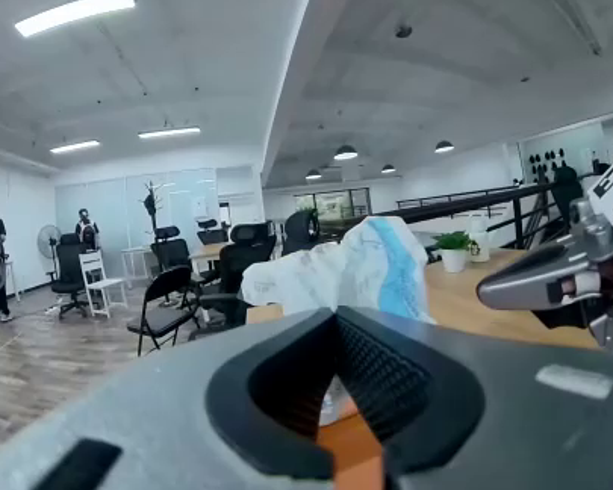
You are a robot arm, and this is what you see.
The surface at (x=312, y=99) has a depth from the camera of 167 inches.
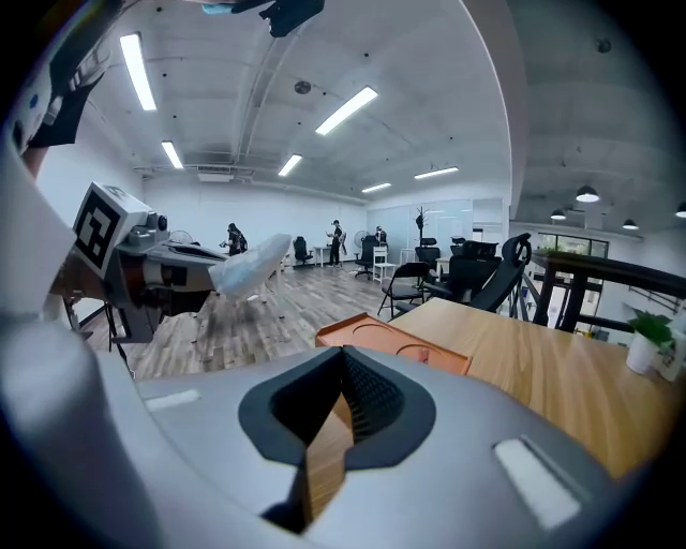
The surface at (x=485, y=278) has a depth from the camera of 50 inches.
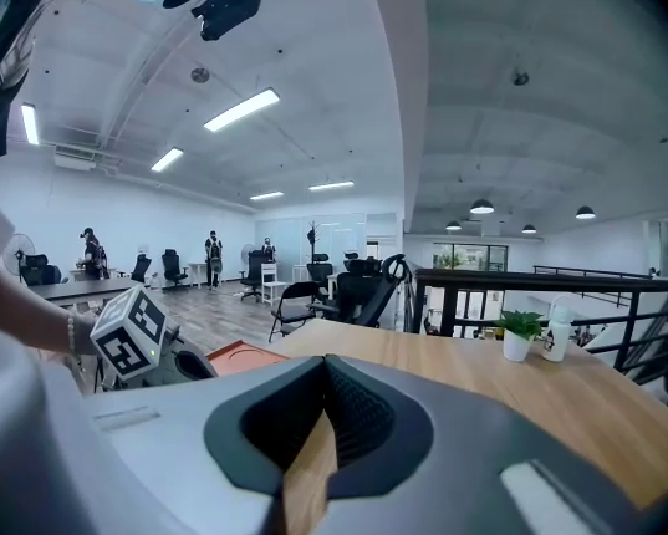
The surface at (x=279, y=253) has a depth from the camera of 230 inches.
